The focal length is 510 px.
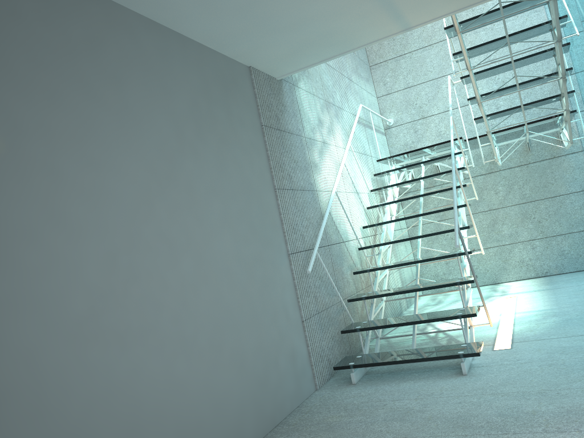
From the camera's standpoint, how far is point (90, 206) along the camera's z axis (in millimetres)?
1756

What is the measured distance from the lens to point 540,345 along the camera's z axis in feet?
9.52

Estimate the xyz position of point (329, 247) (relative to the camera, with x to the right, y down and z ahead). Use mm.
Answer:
(273, 330, 3643)

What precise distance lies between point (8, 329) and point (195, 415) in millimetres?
867

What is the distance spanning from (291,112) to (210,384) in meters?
2.05

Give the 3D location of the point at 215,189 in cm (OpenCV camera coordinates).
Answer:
(-38, -6, 249)

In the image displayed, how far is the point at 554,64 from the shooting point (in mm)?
5346

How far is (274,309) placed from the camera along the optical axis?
2.74 m

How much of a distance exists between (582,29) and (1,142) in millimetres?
3776

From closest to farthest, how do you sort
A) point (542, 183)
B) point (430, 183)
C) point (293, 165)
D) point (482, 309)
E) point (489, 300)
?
1. point (293, 165)
2. point (482, 309)
3. point (489, 300)
4. point (542, 183)
5. point (430, 183)

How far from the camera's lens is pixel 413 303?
543 cm

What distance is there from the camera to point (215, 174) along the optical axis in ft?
8.29

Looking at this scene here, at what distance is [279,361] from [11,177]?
1.66m

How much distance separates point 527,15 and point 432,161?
226 cm

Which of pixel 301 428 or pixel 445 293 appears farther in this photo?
pixel 445 293

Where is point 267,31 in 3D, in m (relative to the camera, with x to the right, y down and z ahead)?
(-0.13, -0.91, 2.72)

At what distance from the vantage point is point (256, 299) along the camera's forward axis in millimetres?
2605

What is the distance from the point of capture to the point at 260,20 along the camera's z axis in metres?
2.58

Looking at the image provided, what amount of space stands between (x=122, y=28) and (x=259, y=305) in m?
1.47

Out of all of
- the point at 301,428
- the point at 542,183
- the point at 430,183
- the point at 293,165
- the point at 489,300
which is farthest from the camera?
the point at 430,183

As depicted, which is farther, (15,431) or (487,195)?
(487,195)

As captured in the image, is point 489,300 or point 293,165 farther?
point 489,300

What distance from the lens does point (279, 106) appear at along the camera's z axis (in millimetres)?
3417
